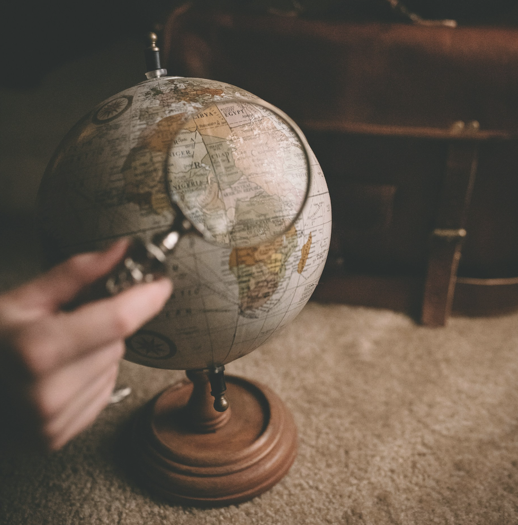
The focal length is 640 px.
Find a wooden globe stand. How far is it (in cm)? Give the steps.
Location: (213, 442)
Opposite edges: (134, 450), (296, 435)
Apparent span = √((296 − 134)² + (450 − 435)²) = 163 px
Real span ≈ 11.8 cm
Depth = focal length × real span / apparent span = 640 × 11.8 / 163 = 46.3 cm
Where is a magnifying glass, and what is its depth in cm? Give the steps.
Location: (225, 181)
Opposite edges: (109, 292), (290, 118)
Apparent span = √((290 − 109)² + (292 − 118)²) = 251 px
Real span ≈ 14.3 cm
Depth = focal length × real span / apparent span = 640 × 14.3 / 251 = 36.5 cm
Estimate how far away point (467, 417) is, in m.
0.529
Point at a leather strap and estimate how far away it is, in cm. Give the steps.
Location: (449, 232)
Opposite edges: (432, 324), (467, 140)
Apparent span = √((467 − 432)² + (324 − 140)²) = 187 px
Real span ≈ 18.8 cm
Depth = focal length × real span / apparent span = 640 × 18.8 / 187 = 64.3 cm
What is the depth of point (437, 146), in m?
0.619
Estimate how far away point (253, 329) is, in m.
0.390
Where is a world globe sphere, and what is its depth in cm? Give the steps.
Location: (141, 207)
Opposite edges: (79, 120), (274, 332)
Apparent span = √((274 − 79)² + (332 − 120)²) = 288 px
Real span ≈ 16.7 cm
Depth = focal length × real span / apparent span = 640 × 16.7 / 288 = 37.1 cm
